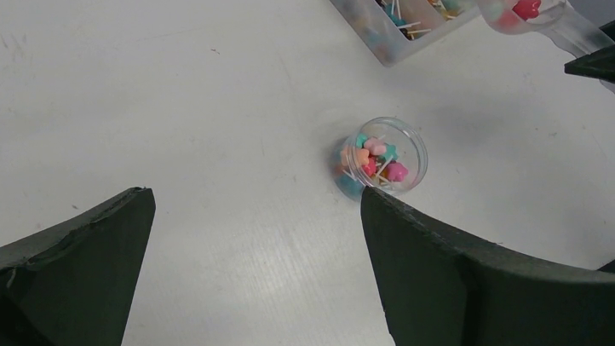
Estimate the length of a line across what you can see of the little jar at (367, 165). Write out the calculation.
Actual size: about 10.3 cm
Opposite edges: (335, 182), (421, 139)
Size in pixels = sqrt((421 - 335)^2 + (182 - 139)^2) = 96 px
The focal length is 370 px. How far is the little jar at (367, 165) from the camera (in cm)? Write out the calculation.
Depth = focal length * actual size / size in pixels = 370 * 10.3 / 96 = 39.7 cm
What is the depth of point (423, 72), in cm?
50.3
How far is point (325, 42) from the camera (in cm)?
49.1
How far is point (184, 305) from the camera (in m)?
0.351
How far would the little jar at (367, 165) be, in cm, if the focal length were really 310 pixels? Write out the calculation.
Depth = focal length * actual size / size in pixels = 310 * 10.3 / 96 = 33.3 cm
